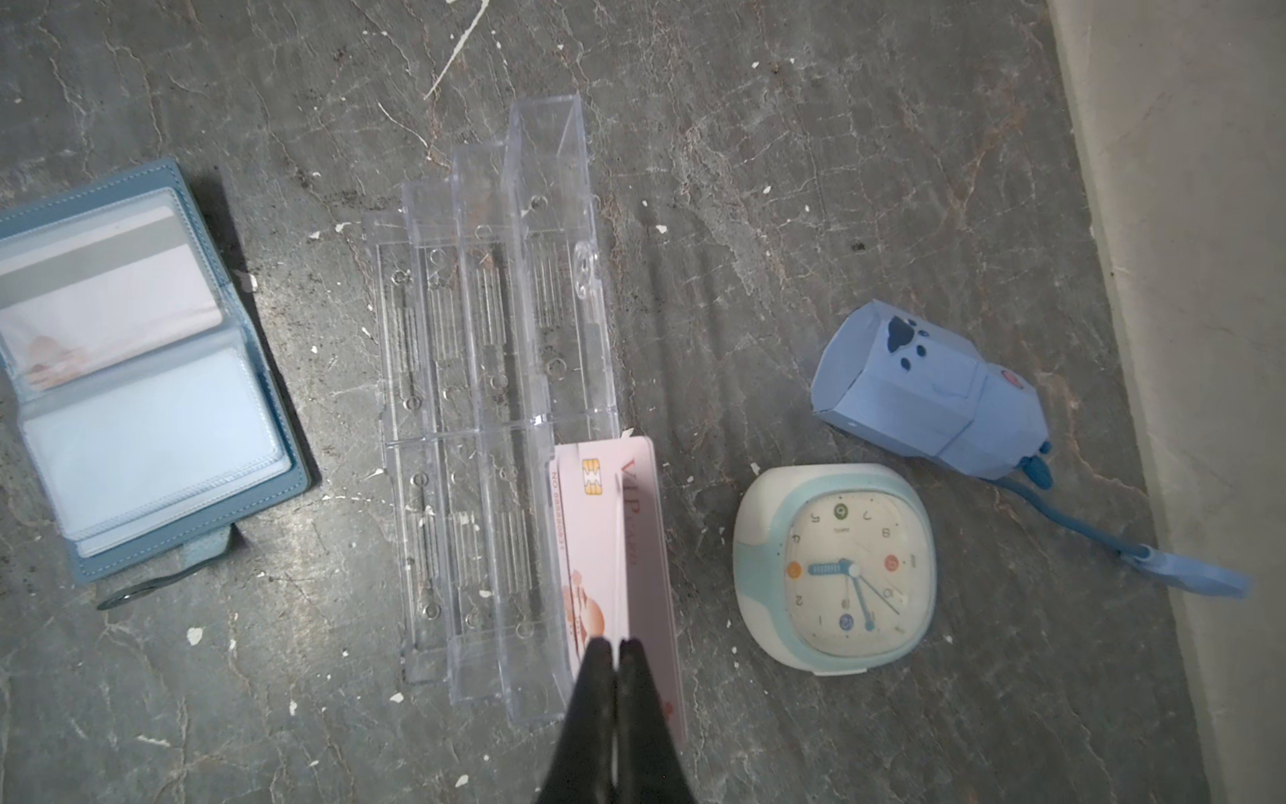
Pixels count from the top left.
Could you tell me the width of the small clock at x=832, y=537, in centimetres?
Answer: 10.0 cm
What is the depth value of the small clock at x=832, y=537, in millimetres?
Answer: 228 mm
